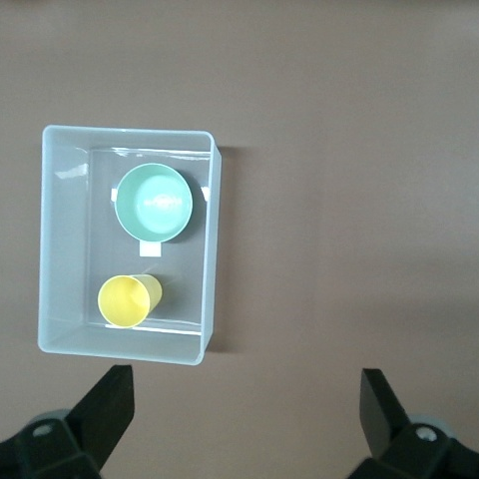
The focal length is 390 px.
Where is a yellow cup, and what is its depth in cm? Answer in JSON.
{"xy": [128, 298], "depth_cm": 58.7}
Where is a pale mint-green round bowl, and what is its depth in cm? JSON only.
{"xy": [153, 205], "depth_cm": 62.7}
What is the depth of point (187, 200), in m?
0.619
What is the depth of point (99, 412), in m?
0.122
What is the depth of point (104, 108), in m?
0.624
